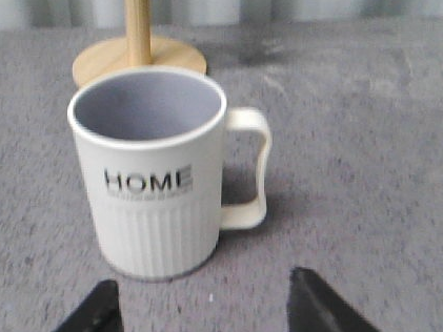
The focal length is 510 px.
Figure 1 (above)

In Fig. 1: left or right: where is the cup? Left
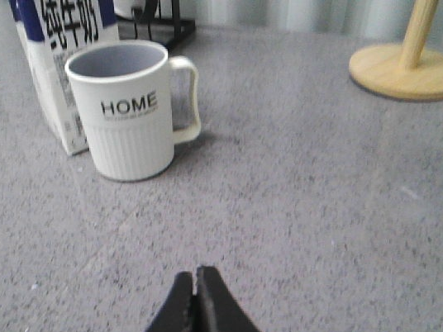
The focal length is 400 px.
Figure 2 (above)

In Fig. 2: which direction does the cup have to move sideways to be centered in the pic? Right
